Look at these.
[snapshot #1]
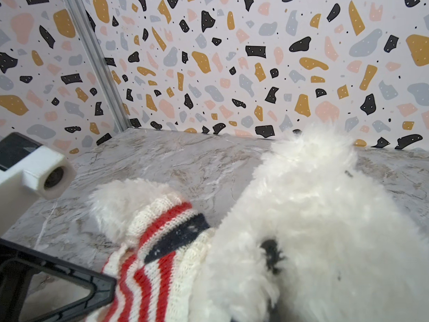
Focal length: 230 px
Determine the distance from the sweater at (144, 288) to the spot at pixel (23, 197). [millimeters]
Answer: around 132 mm
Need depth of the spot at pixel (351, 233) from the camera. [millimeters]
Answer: around 83 mm
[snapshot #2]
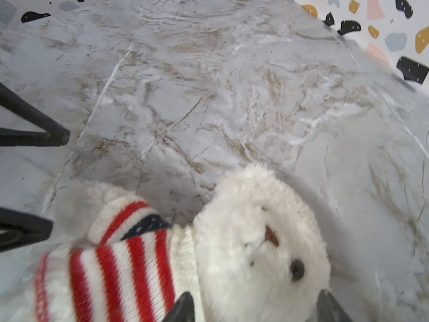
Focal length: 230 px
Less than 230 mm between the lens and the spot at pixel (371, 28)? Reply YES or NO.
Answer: NO
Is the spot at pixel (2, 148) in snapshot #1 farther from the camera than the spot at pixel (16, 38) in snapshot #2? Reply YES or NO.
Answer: NO
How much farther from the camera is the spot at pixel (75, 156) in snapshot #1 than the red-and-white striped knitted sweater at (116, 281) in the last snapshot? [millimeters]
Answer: 649 mm
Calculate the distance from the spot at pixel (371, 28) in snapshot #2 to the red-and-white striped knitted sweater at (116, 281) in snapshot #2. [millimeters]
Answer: around 541 mm
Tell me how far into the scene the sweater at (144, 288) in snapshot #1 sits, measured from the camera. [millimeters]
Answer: around 144 mm
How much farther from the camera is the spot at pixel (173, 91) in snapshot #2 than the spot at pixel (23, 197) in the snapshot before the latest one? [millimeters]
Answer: 174 mm
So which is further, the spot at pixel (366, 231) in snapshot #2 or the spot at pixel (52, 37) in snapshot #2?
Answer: the spot at pixel (52, 37) in snapshot #2
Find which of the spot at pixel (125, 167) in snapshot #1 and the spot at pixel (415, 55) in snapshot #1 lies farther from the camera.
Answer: the spot at pixel (125, 167) in snapshot #1
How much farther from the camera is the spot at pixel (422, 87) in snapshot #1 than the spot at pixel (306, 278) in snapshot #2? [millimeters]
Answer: 253 mm
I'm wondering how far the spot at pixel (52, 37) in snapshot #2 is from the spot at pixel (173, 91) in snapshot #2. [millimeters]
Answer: around 251 mm
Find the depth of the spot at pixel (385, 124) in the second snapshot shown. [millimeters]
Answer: around 321 mm
